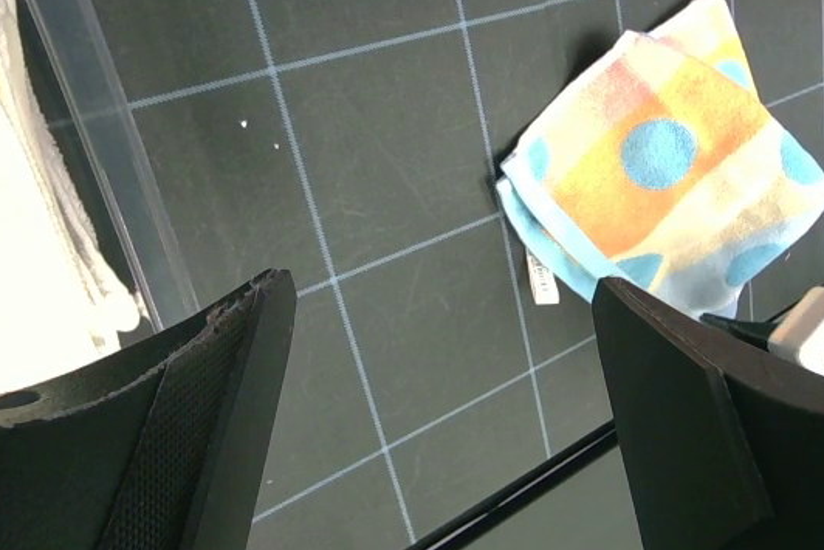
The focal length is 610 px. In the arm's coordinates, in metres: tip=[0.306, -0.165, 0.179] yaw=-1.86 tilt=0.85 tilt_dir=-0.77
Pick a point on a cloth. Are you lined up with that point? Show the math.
Cloth: at (47, 305)
Going straight down, the gripper lands at: (284, 199)
Gap right in the image ~ -0.092 m
Gap up in the image ~ -0.017 m
Image right, in the arm's axes = (cos(yaw), sin(yaw)) = (cos(-1.86), sin(-1.86)) = (-0.285, -0.958)
Image up, in the arm's axes = (-sin(yaw), cos(yaw)) = (0.958, -0.285)
Move = gap right * image right + gap up * image up = -0.092 * (-0.285, -0.958) + (-0.017) * (0.958, -0.285) = (0.010, 0.093) m
Goal = tip + move = (0.306, -0.165) + (0.010, 0.093) = (0.316, -0.072) m
Length of the move = sqrt(0.010**2 + 0.093**2) = 0.094 m
Lined up (within 0.02 m)? 0.094 >= 0.02, so no
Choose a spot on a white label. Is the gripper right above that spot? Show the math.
White label: at (539, 275)
Going straight down, the gripper lands at: (284, 199)
Gap right in the image ~ 0.154 m
Gap up in the image ~ -0.057 m
Image right, in the arm's axes = (cos(yaw), sin(yaw)) = (cos(-1.86), sin(-1.86)) = (-0.285, -0.958)
Image up, in the arm's axes = (-sin(yaw), cos(yaw)) = (0.958, -0.285)
Move = gap right * image right + gap up * image up = 0.154 * (-0.285, -0.958) + (-0.057) * (0.958, -0.285) = (-0.098, -0.131) m
Goal = tip + move = (0.306, -0.165) + (-0.098, -0.131) = (0.208, -0.296) m
Length of the move = sqrt((-0.098)**2 + (-0.131)**2) = 0.164 m
Lined up (within 0.02 m)? 0.164 >= 0.02, so no
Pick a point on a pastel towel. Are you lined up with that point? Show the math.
Pastel towel: at (657, 177)
Going straight down, the gripper lands at: (284, 199)
Gap right in the image ~ 0.212 m
Gap up in the image ~ 0.005 m
Image right, in the arm's axes = (cos(yaw), sin(yaw)) = (cos(-1.86), sin(-1.86)) = (-0.285, -0.958)
Image up, in the arm's axes = (-sin(yaw), cos(yaw)) = (0.958, -0.285)
Move = gap right * image right + gap up * image up = 0.212 * (-0.285, -0.958) + 0.005 * (0.958, -0.285) = (-0.056, -0.205) m
Goal = tip + move = (0.306, -0.165) + (-0.056, -0.205) = (0.250, -0.370) m
Length of the move = sqrt((-0.056)**2 + (-0.205)**2) = 0.213 m
Lined up (within 0.02 m)? 0.213 >= 0.02, so no
